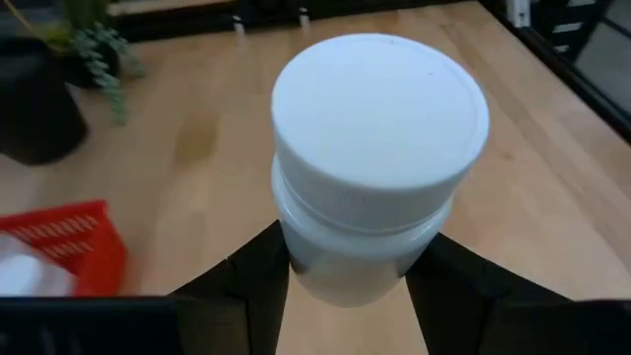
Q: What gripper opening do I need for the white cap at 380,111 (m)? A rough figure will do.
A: Close to 0.03 metres.
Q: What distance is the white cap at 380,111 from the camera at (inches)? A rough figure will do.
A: 2 inches, roughly.
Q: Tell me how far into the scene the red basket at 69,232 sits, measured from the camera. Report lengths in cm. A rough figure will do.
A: About 26 centimetres from the camera.
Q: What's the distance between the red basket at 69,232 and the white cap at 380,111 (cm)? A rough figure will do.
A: It comes to 30 centimetres.
